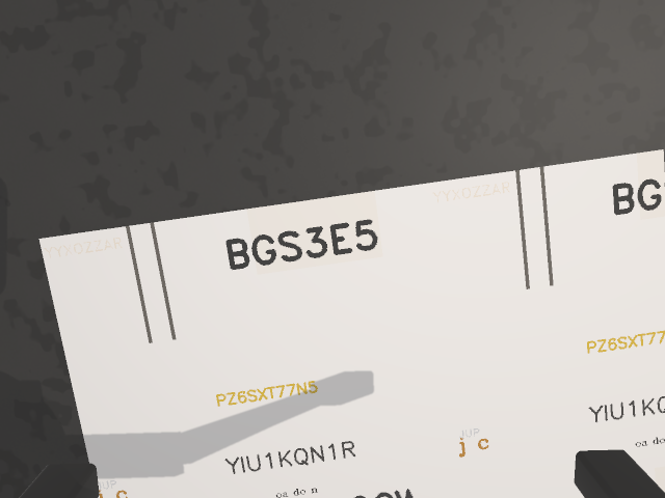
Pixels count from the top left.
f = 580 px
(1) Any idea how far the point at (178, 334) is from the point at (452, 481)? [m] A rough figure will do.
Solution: 0.11 m.
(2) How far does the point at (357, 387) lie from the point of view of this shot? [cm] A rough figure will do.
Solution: 20 cm.
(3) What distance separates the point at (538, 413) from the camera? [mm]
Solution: 206 mm.
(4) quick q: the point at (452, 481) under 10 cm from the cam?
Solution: No.
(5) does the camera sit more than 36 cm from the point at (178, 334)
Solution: No.
